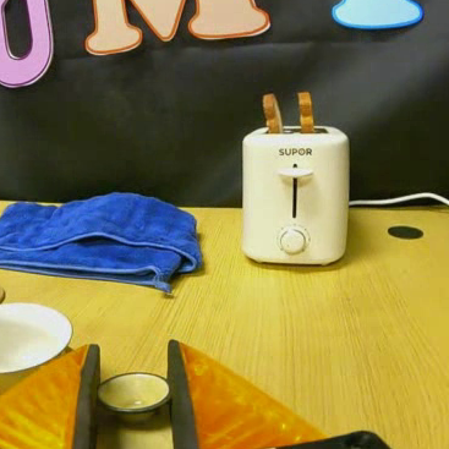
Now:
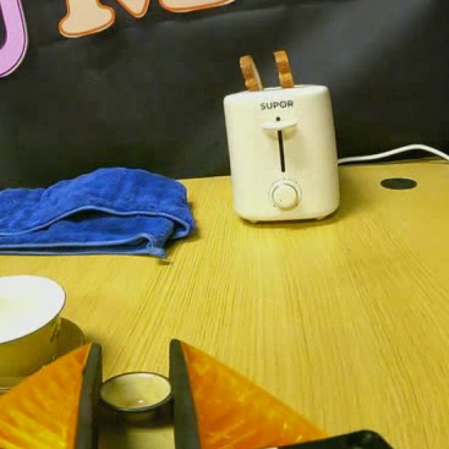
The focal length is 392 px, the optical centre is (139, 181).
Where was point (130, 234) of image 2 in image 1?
[137, 264]
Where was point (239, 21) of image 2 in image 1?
[265, 53]
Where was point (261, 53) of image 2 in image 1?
[284, 91]
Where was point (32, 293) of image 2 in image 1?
[39, 323]
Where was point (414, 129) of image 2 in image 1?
[428, 175]
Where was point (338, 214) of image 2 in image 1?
[342, 261]
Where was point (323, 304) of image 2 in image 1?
[315, 352]
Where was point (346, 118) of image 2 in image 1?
[362, 159]
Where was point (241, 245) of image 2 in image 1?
[245, 284]
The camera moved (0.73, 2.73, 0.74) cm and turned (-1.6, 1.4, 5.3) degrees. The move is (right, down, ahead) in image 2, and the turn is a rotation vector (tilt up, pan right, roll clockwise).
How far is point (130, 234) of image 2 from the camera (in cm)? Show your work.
Match in image 1: (137, 264)
Lens distortion: too large to triangulate
Depth by eye ≈ 42.8 cm
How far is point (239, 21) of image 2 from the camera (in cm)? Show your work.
Match in image 1: (265, 53)
Lens distortion: too large to triangulate
Depth by eye ≈ 61.6 cm
